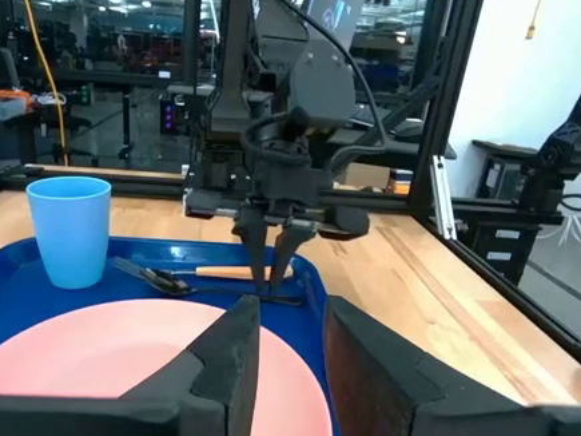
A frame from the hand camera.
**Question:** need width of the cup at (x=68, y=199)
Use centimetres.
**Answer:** 7.0 centimetres

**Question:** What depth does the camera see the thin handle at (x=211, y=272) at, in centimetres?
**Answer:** 50.1 centimetres

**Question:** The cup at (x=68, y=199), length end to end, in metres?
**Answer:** 0.118 metres

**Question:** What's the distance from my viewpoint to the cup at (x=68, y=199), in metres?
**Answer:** 0.409 metres

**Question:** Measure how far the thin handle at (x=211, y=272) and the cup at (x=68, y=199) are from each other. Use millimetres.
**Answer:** 174 millimetres

